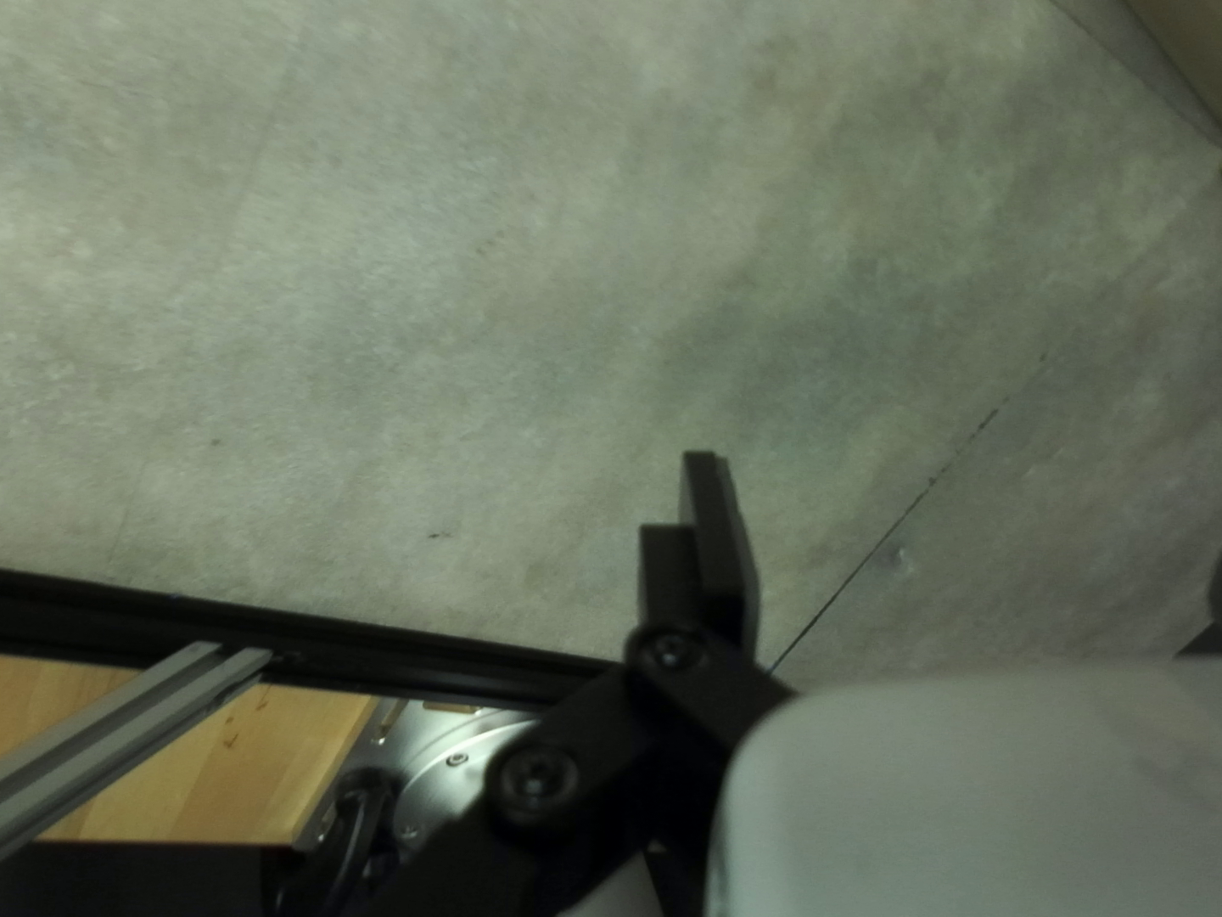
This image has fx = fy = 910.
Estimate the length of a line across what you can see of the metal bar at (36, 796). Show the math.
Actual size ≈ 2.4 cm
Opposite edges: (10, 752), (52, 823)
Apparent size = √((52 - 10)² + (823 - 752)²) = 82 px
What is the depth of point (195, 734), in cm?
37.6
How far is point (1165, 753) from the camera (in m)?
0.07
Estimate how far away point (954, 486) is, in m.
0.41
